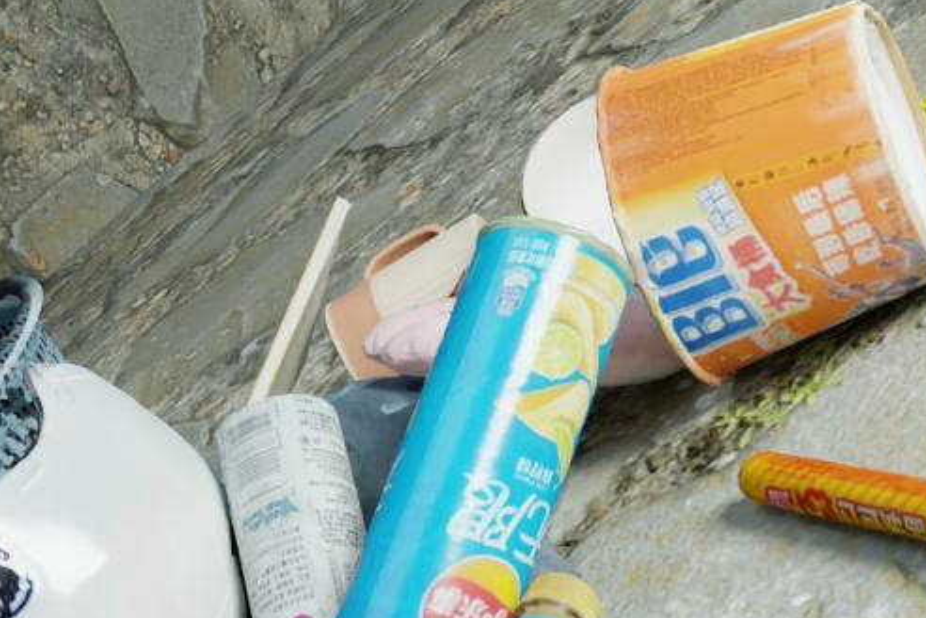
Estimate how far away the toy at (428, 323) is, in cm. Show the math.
Edges: (363, 345), (666, 339)
Actual size ≈ 14.8 cm
Size in the image = √((666 - 363)² + (345 - 339)²) = 303 px
Focal length ≈ 1730 px
Distance = focal length × actual size / size in the image = 1730 × 14.8 / 303 = 84.5 cm
